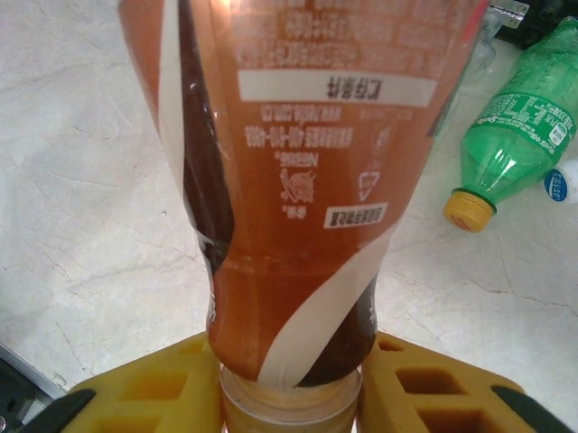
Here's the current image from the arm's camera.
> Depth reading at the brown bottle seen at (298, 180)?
0.054 m
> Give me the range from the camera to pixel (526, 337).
0.252 m
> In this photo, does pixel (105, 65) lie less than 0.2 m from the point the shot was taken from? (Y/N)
N
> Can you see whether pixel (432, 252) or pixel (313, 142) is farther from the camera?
Pixel (432, 252)
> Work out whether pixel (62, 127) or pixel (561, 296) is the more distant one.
Pixel (62, 127)
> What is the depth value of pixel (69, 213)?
0.348 m
